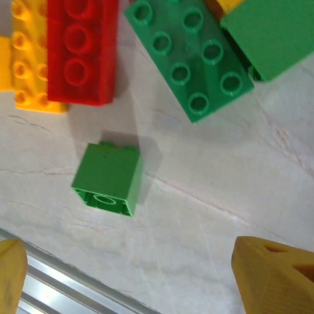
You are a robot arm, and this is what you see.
Compared to 2.4 cm, is the lone green lego @ (x=107, y=178) wider?
a: Yes
b: No
=> a
What depth would a depth sensor at the camera report for the lone green lego @ (x=107, y=178)?
a: 14.2 cm
b: 58.3 cm
c: 28.8 cm
=> a
